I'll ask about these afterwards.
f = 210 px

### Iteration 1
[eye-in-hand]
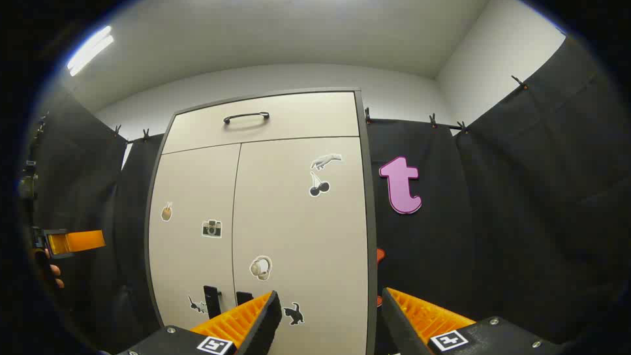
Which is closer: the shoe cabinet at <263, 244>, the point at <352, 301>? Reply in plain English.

The nearer one is the point at <352, 301>.

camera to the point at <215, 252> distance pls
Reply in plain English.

Approximately 375 mm.

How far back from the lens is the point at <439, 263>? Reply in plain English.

It's 760 mm away.


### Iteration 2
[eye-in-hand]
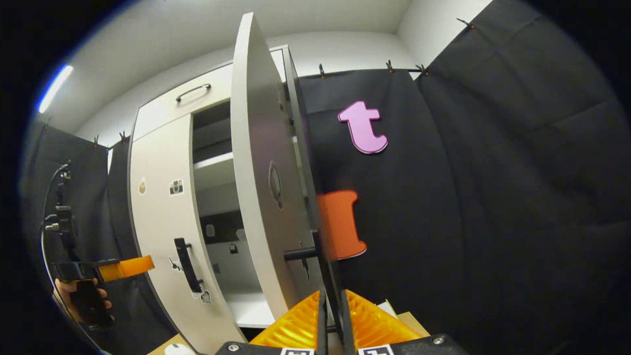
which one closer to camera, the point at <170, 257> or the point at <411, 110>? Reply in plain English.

Going with the point at <170, 257>.

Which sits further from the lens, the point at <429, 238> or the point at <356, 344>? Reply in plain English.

The point at <429, 238>, I'd say.


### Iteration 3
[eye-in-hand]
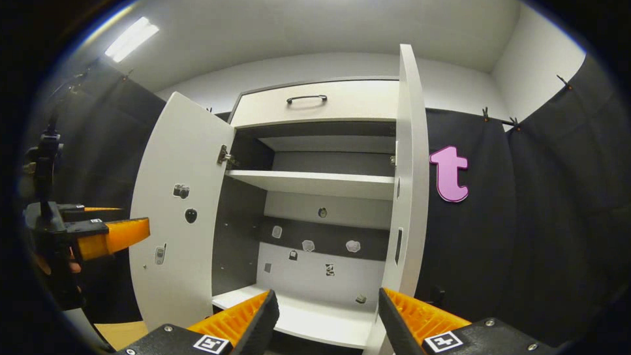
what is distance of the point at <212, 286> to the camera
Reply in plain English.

Maybe 530 mm.

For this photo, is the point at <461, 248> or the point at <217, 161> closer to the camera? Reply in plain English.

Closer: the point at <217, 161>

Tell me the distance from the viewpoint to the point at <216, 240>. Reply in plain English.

Roughly 564 mm.

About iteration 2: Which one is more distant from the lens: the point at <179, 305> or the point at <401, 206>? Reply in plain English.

The point at <401, 206>, I'd say.

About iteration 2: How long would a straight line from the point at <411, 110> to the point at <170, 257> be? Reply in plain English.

Roughly 1031 mm in a straight line.

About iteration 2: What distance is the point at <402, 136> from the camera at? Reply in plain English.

Estimated at 807 mm.

